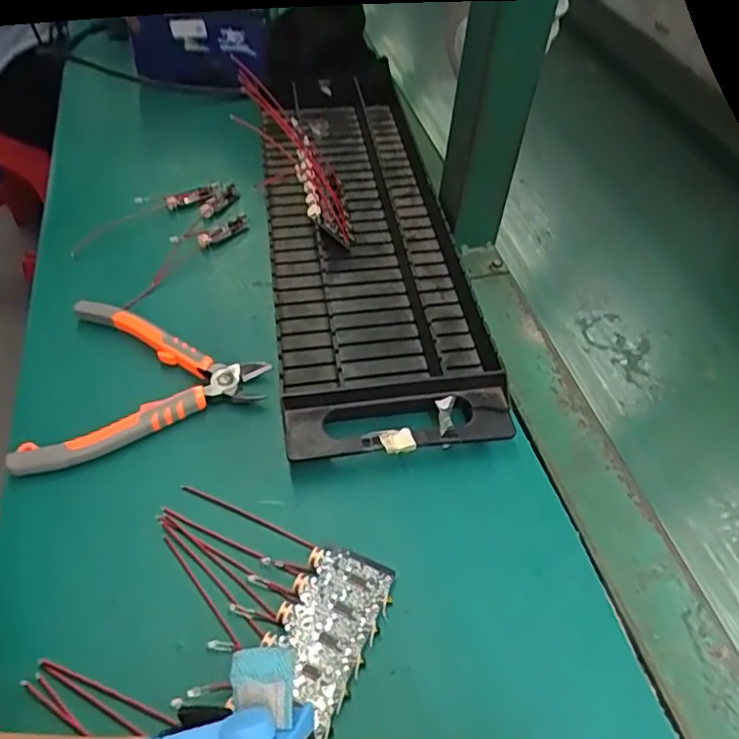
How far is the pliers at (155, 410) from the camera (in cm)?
40.6
